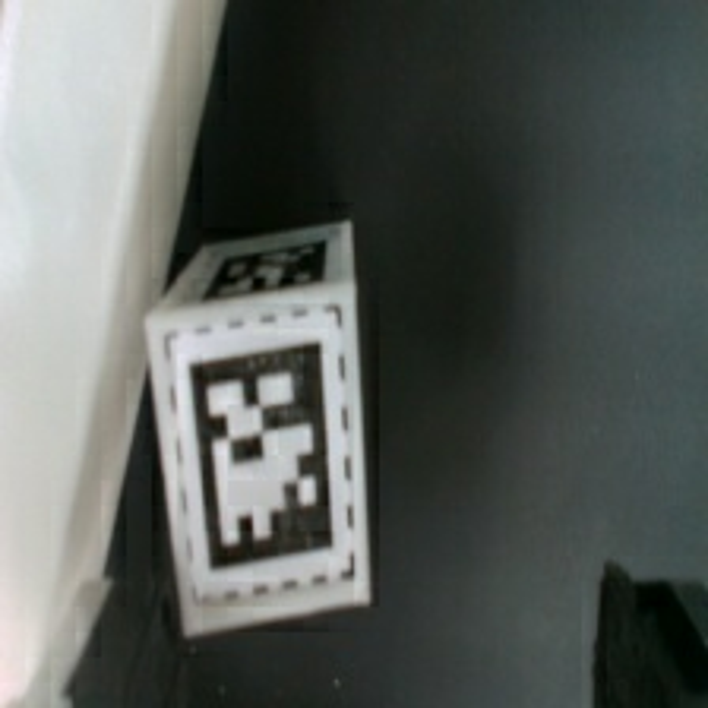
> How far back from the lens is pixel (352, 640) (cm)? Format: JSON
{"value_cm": 11.5}
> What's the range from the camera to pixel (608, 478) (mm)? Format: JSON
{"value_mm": 111}
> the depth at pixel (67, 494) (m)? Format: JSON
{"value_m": 0.074}
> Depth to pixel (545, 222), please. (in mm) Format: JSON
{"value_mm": 101}
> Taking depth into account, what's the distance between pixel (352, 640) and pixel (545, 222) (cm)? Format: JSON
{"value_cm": 6.7}
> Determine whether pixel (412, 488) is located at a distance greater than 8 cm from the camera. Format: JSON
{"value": true}
